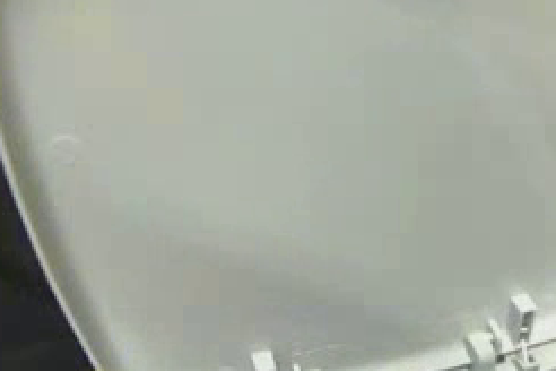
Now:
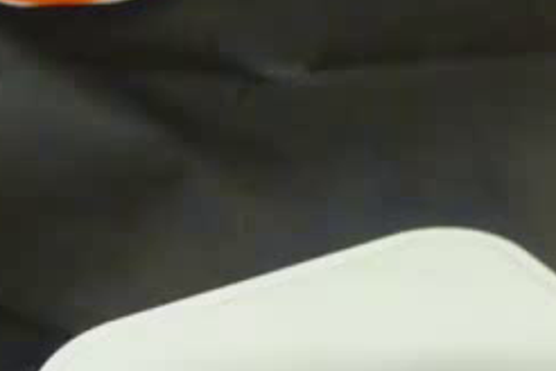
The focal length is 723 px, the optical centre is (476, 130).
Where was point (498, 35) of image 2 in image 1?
out of view
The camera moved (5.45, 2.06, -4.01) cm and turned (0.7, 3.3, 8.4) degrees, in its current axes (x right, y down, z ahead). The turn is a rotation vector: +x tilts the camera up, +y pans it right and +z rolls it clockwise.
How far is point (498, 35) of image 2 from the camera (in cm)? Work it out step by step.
Match in image 1: out of view, so can't triangulate
Estimated depth ≈ 42.6 cm
